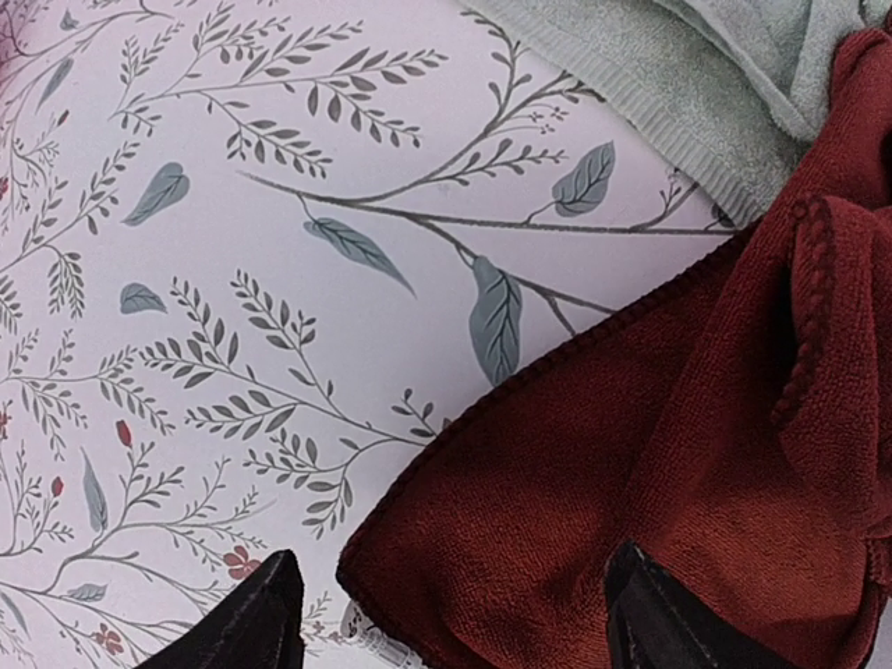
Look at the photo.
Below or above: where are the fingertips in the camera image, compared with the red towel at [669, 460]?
In the camera image, the fingertips are below the red towel at [669, 460].
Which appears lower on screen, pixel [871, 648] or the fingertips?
Pixel [871, 648] is lower in the frame.
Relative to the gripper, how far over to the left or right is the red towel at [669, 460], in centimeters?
5.5 cm to the right to line up with the red towel at [669, 460].
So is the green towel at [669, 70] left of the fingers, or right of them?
Right.
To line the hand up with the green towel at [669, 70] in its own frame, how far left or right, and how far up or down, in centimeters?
Aligning the claw with the green towel at [669, 70] in the tool frame takes 7.5 cm to the right and 11.1 cm up.
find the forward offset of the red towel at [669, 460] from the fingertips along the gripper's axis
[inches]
0.8 in forward.
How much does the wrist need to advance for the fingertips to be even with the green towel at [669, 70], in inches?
Something like 3.8 in.
